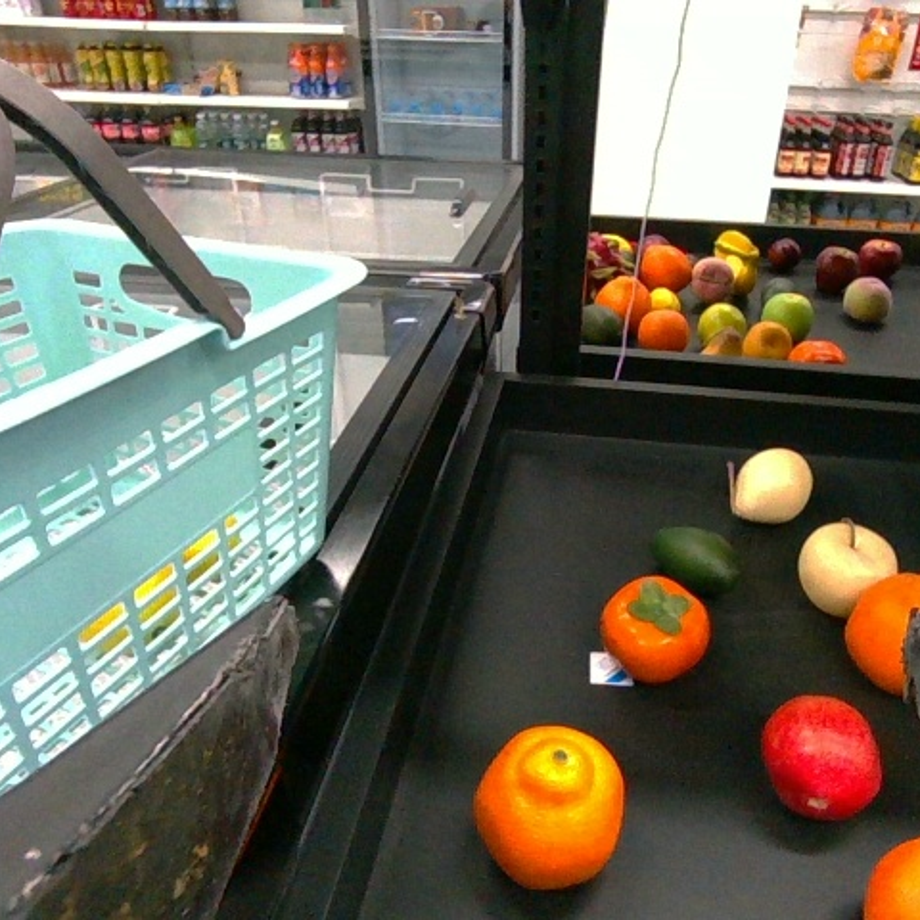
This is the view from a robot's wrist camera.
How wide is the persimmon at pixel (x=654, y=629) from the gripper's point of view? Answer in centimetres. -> 8.6 centimetres
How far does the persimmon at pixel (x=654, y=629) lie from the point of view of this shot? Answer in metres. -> 0.599 metres
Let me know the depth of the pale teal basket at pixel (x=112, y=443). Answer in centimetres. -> 29.3 centimetres
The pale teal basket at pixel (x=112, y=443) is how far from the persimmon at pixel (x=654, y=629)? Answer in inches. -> 16.7 inches
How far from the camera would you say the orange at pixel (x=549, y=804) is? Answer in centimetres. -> 45.2 centimetres
